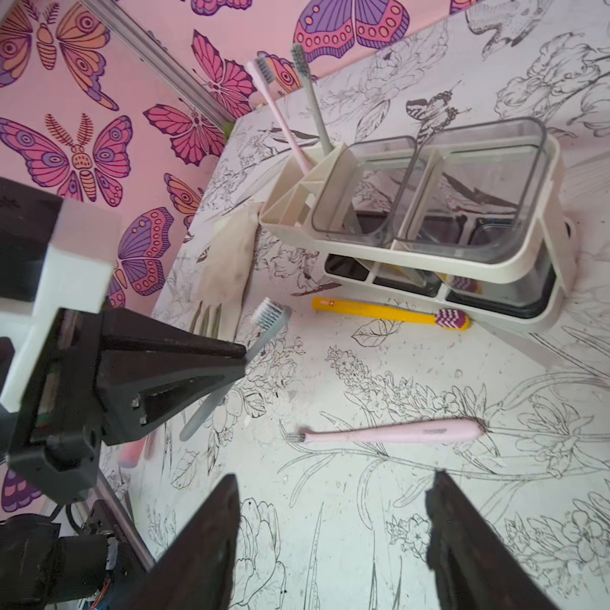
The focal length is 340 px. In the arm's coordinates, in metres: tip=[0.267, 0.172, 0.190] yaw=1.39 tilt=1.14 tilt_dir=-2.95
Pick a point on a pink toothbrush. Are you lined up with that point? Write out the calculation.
Pink toothbrush: at (441, 430)
Spot straight below the gripper: (511, 511)
Gap right in the picture ≈ -0.034 m
Gap up in the picture ≈ 0.048 m
Picture right, in the arm's axes = (cos(yaw), sin(yaw)) = (cos(1.39), sin(1.39)) = (0.180, 0.984)
Picture up, in the arm's axes = (-sin(yaw), cos(yaw)) = (-0.984, 0.180)
Move = gap right × picture right + gap up × picture up = -0.034 × (0.180, 0.984) + 0.048 × (-0.984, 0.180) = (-0.053, -0.025) m
Target = tip + move = (0.267, 0.172) + (-0.053, -0.025) = (0.214, 0.147) m
Distance to move = √((-0.053)² + (-0.025)²) = 0.059 m
Lined up (within 0.02 m)? 0.059 ≥ 0.02, so no
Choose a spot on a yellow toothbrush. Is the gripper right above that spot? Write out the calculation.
Yellow toothbrush: at (451, 318)
Spot straight below the gripper: (511, 511)
Gap right in the picture ≈ -0.009 m
Gap up in the picture ≈ 0.122 m
Picture right, in the arm's axes = (cos(yaw), sin(yaw)) = (cos(1.39), sin(1.39)) = (0.180, 0.984)
Picture up, in the arm's axes = (-sin(yaw), cos(yaw)) = (-0.984, 0.180)
Move = gap right × picture right + gap up × picture up = -0.009 × (0.180, 0.984) + 0.122 × (-0.984, 0.180) = (-0.122, 0.013) m
Target = tip + move = (0.267, 0.172) + (-0.122, 0.013) = (0.145, 0.185) m
Distance to move = √((-0.122)² + 0.013²) = 0.123 m
Lined up (within 0.02 m)? 0.123 ≥ 0.02, so no
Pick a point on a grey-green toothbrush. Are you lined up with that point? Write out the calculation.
Grey-green toothbrush: at (302, 68)
Spot straight below the gripper: (511, 511)
Gap right in the picture ≈ -0.036 m
Gap up in the picture ≈ 0.258 m
Picture right, in the arm's axes = (cos(yaw), sin(yaw)) = (cos(1.39), sin(1.39)) = (0.180, 0.984)
Picture up, in the arm's axes = (-sin(yaw), cos(yaw)) = (-0.984, 0.180)
Move = gap right × picture right + gap up × picture up = -0.036 × (0.180, 0.984) + 0.258 × (-0.984, 0.180) = (-0.260, 0.011) m
Target = tip + move = (0.267, 0.172) + (-0.260, 0.011) = (0.007, 0.183) m
Distance to move = √((-0.260)² + 0.011²) = 0.260 m
Lined up (within 0.02 m)? 0.260 ≥ 0.02, so no
